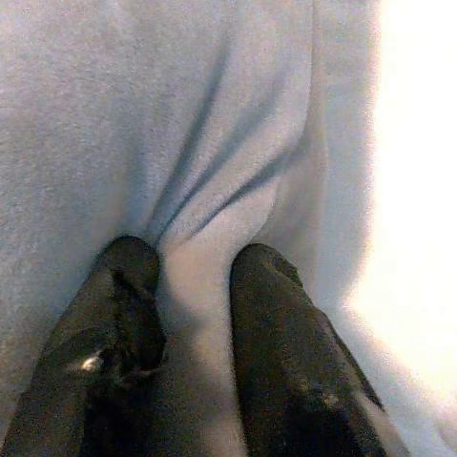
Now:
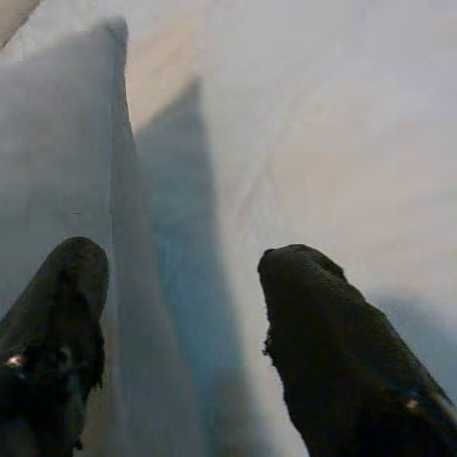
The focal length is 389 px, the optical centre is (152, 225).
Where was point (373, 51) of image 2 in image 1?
out of view
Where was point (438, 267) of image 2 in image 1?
out of view
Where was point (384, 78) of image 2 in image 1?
out of view
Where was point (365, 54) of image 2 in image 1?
out of view
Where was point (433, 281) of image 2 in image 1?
out of view
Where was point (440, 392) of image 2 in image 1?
on the gripper
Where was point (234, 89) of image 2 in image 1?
out of view
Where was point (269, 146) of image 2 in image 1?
out of view
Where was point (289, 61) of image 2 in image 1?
out of view
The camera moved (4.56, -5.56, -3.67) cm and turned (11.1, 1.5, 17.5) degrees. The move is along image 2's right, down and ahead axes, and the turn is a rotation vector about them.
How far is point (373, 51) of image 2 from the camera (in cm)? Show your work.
Match in image 1: out of view, so can't triangulate
Depth by eye ≈ 20.3 cm
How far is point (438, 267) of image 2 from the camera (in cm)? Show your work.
Match in image 1: out of view, so can't triangulate
Depth by eye ≈ 14.6 cm
